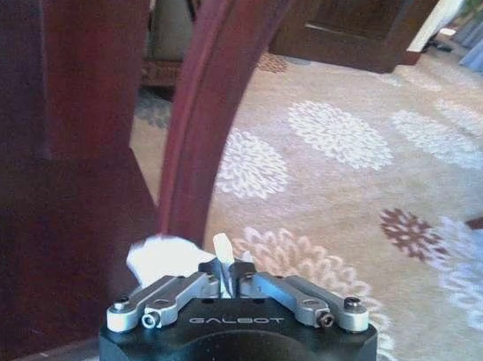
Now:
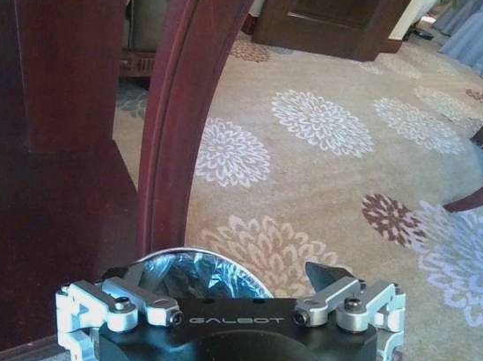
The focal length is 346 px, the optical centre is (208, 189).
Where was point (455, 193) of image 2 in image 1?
[477, 209]
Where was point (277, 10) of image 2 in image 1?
[295, 21]
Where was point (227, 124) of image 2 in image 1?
[243, 134]
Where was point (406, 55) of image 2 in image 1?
[425, 68]
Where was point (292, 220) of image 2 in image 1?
[309, 233]
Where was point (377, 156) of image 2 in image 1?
[396, 170]
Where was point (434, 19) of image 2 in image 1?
[453, 31]
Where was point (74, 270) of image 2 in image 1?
[90, 280]
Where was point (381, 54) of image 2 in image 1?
[399, 66]
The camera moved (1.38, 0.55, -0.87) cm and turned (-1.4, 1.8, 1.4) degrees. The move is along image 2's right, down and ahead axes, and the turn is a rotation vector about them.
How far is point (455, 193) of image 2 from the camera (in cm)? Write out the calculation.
Match in image 1: (477, 209)
Lens distortion: small
Without the rotation = (477, 209) rotated by (1.4, -1.8, -1.4) degrees = (460, 194)
Parallax in x = 460 − 455 = 5 px, too small to triangulate
Depth ≈ 124.9 cm
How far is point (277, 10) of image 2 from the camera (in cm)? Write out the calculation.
Match in image 1: (295, 21)
Lens distortion: small
Without the rotation = (295, 21) rotated by (1.4, -1.8, -1.4) degrees = (280, 10)
Parallax in x = 280 − 277 = 3 px, too small to triangulate
Depth ≈ 171.6 cm
